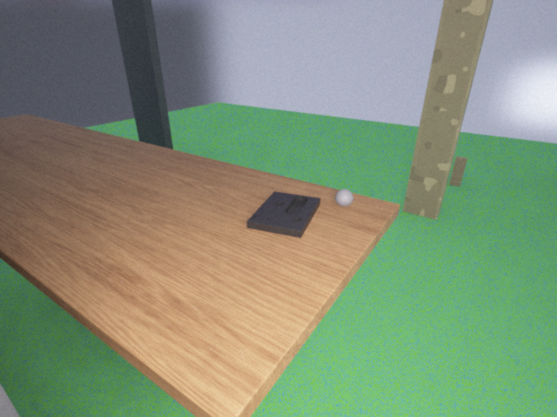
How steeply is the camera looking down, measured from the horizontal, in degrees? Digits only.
27

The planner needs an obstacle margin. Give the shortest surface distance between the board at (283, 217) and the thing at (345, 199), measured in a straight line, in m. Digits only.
0.032

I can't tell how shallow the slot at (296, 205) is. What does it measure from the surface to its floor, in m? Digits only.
0.011

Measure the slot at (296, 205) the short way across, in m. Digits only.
0.031

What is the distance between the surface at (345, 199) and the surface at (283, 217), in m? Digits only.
0.152

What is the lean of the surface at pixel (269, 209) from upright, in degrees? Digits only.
90

